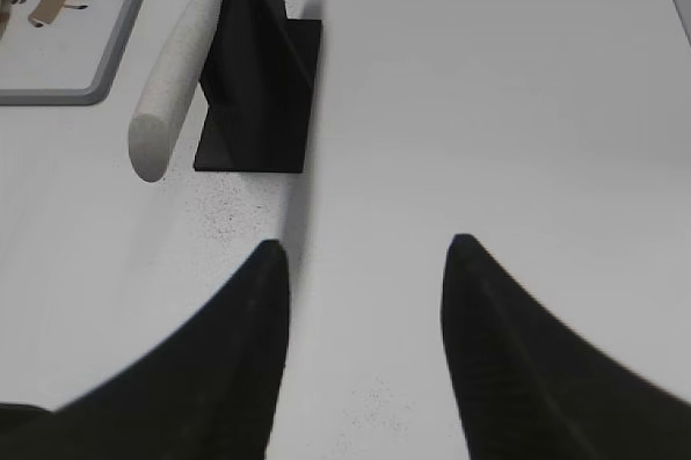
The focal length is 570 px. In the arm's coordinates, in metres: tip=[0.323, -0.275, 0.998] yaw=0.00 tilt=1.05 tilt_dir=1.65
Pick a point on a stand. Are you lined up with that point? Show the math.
Stand: at (261, 82)
Where the gripper would land if it went straight down: (417, 456)
Gap right in the picture ≈ -0.091 m
Gap up in the picture ≈ 0.228 m
Picture right, in the arm's axes = (cos(yaw), sin(yaw)) = (cos(0.00), sin(0.00)) = (1.000, 0.000)
Picture up, in the arm's axes = (-sin(yaw), cos(yaw)) = (0.000, 1.000)
Move = gap right × picture right + gap up × picture up = -0.091 × (1.000, 0.000) + 0.228 × (0.000, 1.000) = (-0.091, 0.228) m
Target = tip + move = (0.323, -0.275) + (-0.091, 0.228) = (0.232, -0.047) m
Length of the move = √((-0.091)² + 0.228²) = 0.245 m
Lined up (within 0.02 m)? 0.245 ≥ 0.02, so no
